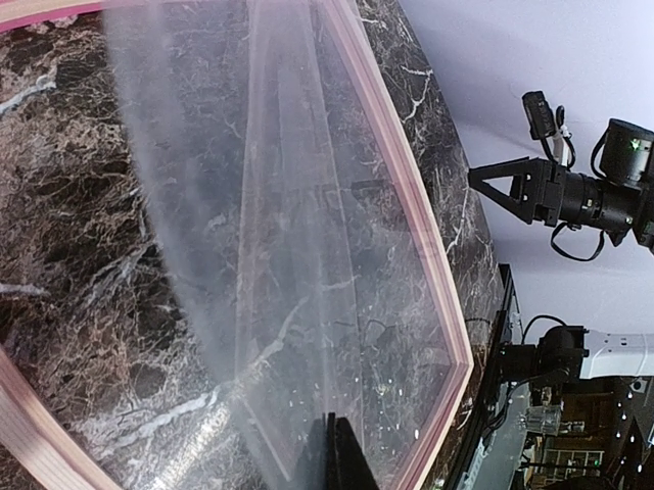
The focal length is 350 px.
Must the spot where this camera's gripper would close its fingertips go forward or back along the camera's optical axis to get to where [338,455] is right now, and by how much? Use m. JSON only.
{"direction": "back", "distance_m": 0.023}

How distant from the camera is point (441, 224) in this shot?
382 mm

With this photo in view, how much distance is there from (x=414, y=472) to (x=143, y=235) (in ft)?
0.958

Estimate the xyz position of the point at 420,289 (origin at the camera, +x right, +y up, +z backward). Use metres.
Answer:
(0.097, -0.041, -0.322)

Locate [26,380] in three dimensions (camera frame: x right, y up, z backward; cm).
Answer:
(-11.0, -5.1, -9.3)

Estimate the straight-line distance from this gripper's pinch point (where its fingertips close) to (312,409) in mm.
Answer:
119

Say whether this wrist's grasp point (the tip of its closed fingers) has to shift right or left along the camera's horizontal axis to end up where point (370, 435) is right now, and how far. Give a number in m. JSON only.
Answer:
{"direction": "right", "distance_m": 0.038}

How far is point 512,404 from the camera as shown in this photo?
60.6 centimetres

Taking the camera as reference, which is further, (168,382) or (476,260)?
(476,260)

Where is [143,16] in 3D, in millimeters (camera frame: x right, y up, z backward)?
(-92, 121, -141)

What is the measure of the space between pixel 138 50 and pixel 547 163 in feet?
1.182

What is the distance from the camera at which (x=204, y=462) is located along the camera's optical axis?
0.470 feet

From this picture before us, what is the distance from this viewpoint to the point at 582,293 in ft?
1.893

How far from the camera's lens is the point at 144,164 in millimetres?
142

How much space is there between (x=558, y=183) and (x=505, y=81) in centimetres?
24.8

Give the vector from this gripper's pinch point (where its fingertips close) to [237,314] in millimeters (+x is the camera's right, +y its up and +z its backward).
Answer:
(-43, 19, -80)

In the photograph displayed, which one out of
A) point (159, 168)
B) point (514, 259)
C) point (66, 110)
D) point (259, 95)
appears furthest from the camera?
point (514, 259)

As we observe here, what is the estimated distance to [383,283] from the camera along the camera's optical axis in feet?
0.902

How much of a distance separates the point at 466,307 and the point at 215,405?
35.6 centimetres

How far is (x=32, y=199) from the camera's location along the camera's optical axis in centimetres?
10.4

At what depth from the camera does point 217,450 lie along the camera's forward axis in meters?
0.150

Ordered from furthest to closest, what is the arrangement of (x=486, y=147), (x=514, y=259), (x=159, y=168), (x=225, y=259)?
1. (x=514, y=259)
2. (x=486, y=147)
3. (x=225, y=259)
4. (x=159, y=168)

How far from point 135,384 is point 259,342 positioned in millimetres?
70

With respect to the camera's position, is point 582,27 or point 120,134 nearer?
point 120,134

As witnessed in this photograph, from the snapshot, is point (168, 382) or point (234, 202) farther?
point (234, 202)

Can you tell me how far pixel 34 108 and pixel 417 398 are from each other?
1.156 feet

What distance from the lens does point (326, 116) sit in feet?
0.803
